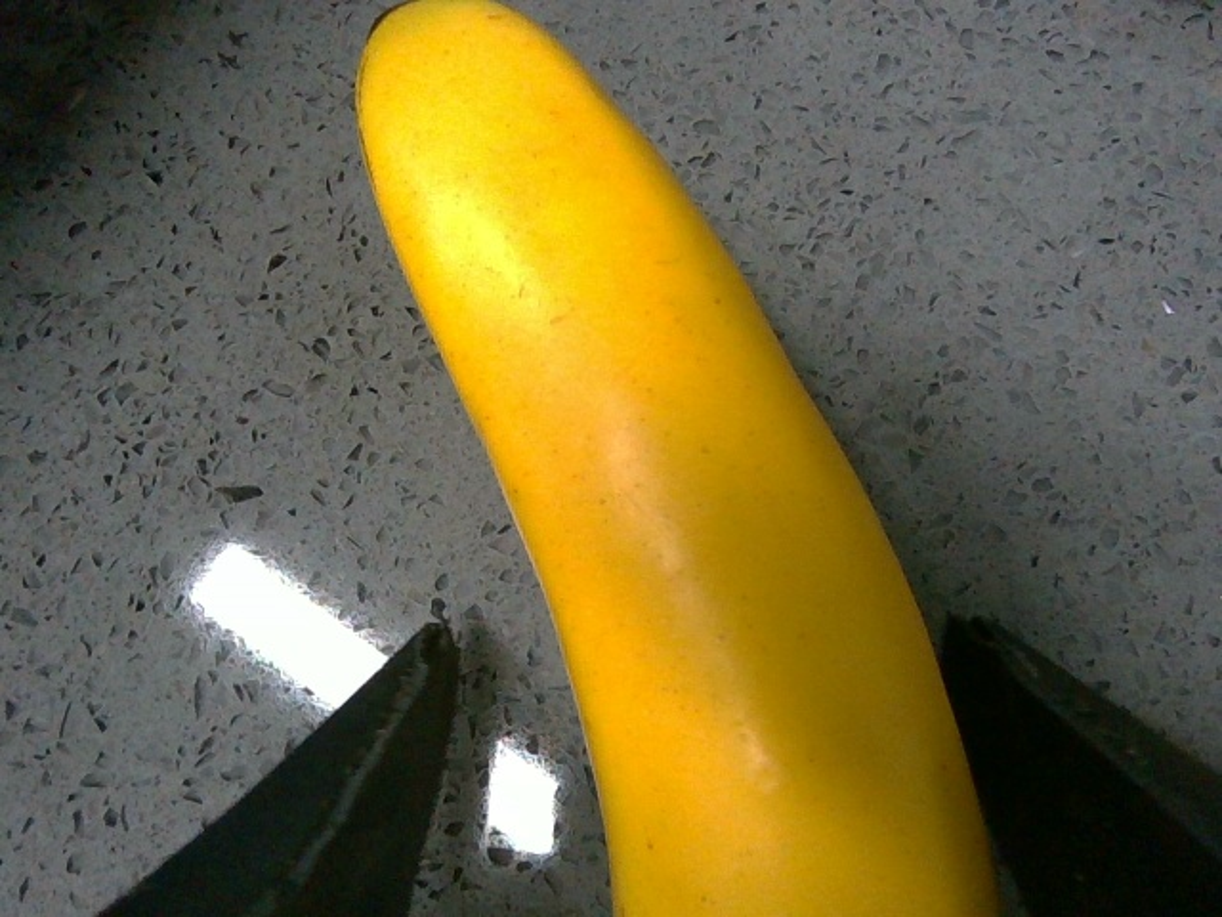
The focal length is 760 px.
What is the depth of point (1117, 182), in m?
0.123
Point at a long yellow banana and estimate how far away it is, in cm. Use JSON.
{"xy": [778, 755], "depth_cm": 6.9}
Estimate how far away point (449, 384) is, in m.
0.119
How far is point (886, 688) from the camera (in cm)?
7.3
